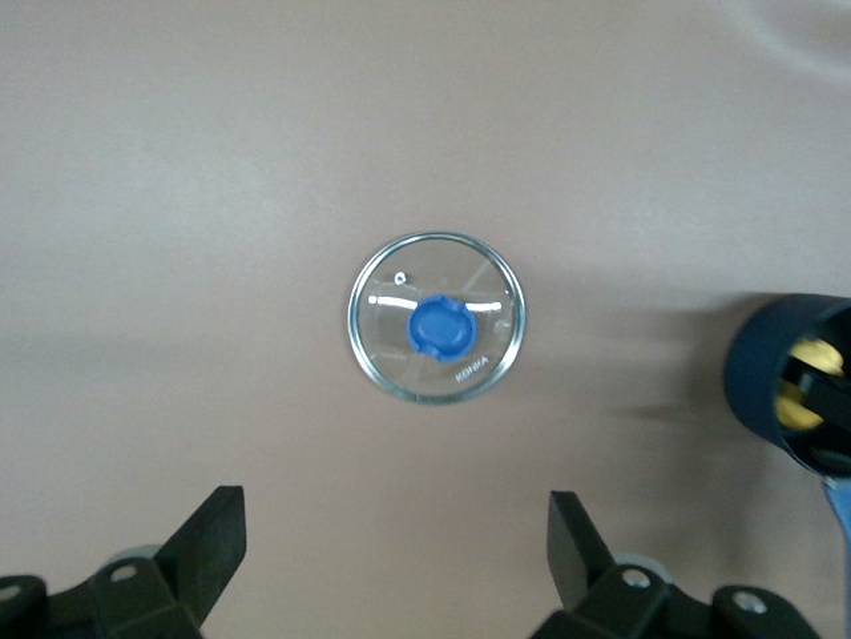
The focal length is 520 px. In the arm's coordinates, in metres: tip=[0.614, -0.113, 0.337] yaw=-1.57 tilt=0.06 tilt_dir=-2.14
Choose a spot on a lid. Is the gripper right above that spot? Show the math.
Lid: at (436, 320)
Where the gripper would land: (400, 345)
Gap right in the image ≈ 0.033 m
Gap up in the image ≈ 0.031 m
Image right, in the arm's axes = (cos(yaw), sin(yaw)) = (cos(-1.57), sin(-1.57)) = (0.001, -1.000)
Image up, in the arm's axes = (-sin(yaw), cos(yaw)) = (1.000, 0.001)
Move = gap right × image right + gap up × image up = 0.033 × (0.001, -1.000) + 0.031 × (1.000, 0.001) = (0.031, -0.033) m
New position = tip + move = (0.614, -0.113) + (0.031, -0.033) = (0.645, -0.146) m
Length of the move = √(0.031² + (-0.033)²) = 0.045 m
Lined up (within 0.02 m)? 0.045 ≥ 0.02, so no
